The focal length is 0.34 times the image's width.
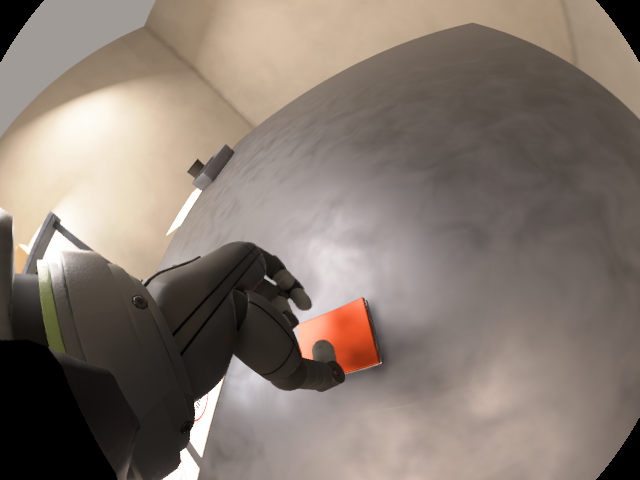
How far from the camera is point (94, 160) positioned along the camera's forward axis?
97.6cm

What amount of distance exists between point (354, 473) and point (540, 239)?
0.194m

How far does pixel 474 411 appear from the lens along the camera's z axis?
7.2 cm

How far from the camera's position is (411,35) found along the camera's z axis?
3.450 ft

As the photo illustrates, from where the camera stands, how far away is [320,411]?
0.125 metres

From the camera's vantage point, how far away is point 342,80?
620mm

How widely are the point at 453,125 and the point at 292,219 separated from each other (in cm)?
23.3

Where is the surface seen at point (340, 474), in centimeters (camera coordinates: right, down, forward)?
(1.4, 15.5, 8.6)

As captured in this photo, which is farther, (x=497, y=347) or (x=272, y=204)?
(x=272, y=204)

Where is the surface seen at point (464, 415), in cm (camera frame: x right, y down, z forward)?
(7.9, 9.6, 7.4)

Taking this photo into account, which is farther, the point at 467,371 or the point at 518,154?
the point at 518,154

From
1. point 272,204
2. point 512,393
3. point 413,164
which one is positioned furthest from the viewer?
point 272,204

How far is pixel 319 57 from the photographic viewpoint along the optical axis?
143.0 centimetres

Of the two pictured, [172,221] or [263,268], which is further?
[172,221]

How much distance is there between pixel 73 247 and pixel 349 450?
1.923m

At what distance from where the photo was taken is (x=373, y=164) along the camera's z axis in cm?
24.5

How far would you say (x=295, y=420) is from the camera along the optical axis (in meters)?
0.130

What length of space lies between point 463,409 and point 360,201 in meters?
0.201

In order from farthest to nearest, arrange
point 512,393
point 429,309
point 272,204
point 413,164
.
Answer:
point 272,204
point 413,164
point 429,309
point 512,393

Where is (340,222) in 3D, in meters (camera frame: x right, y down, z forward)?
(0.021, -0.018, 0.225)

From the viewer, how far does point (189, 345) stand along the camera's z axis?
0.145ft

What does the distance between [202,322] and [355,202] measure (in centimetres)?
19.9

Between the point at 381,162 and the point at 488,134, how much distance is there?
0.128 m
